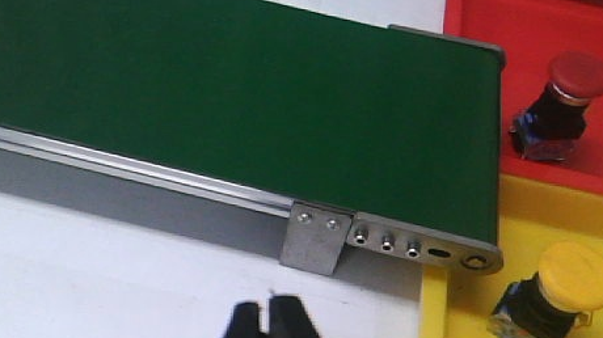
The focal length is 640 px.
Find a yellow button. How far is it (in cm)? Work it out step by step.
Position in the image: (576, 277)
Edge pixels: (576, 243), (576, 311)
Size in the image = 311 - 243 = 68 px
True size ≈ 3.5 cm
Depth = focal length × true size / size in the image = 640 × 3.5 / 68 = 32.9 cm
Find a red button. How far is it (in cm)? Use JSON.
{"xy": [578, 74], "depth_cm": 40.0}
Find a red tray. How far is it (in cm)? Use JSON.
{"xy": [535, 1], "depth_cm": 56.0}
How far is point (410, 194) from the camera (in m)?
0.349
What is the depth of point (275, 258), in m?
0.399
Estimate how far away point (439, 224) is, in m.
0.339
